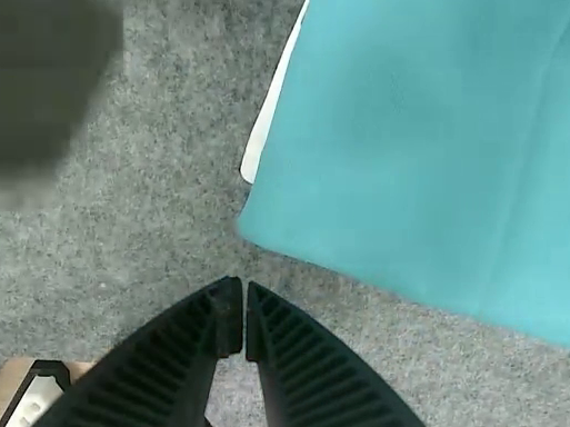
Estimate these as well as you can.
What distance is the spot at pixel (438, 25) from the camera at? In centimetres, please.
17.4

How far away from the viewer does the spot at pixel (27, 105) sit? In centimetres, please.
21.1

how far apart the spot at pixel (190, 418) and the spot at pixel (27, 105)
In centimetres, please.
16.9

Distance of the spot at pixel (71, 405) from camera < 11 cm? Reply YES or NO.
YES

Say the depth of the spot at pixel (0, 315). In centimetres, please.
24.3

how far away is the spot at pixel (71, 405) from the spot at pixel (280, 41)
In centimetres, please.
16.5

